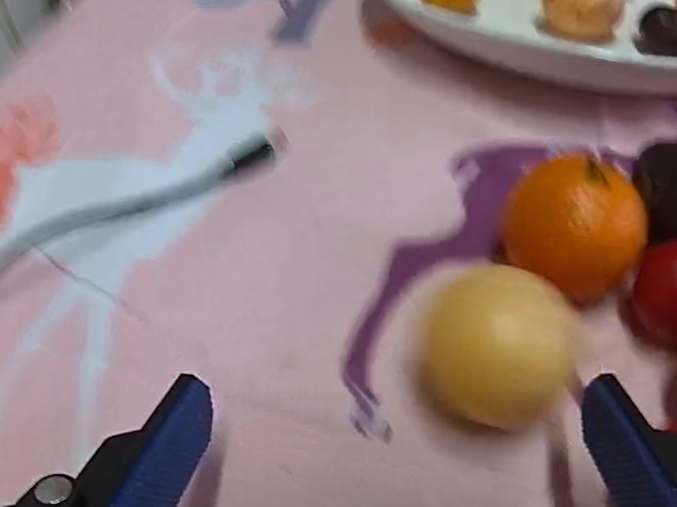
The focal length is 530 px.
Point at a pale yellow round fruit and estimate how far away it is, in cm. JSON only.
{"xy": [496, 346], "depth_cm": 12.1}
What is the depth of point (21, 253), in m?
0.18
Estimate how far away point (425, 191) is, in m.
0.20
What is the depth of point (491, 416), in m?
0.12
